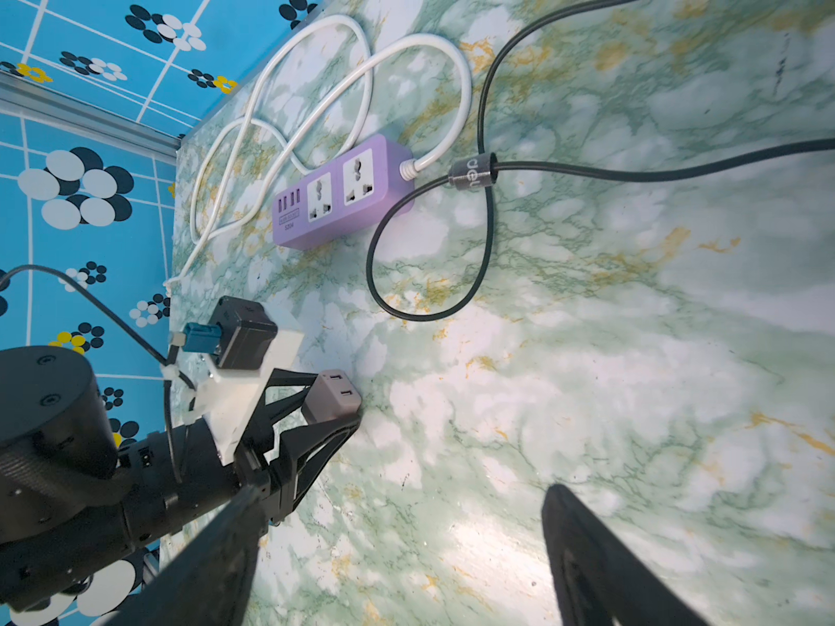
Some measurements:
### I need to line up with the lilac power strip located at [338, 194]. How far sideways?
left: 4.7 centimeters

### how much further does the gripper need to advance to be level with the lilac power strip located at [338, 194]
23.4 centimeters

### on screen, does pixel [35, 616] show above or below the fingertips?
below

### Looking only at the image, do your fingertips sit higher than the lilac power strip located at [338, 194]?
no

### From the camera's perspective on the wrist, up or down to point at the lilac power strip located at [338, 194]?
up

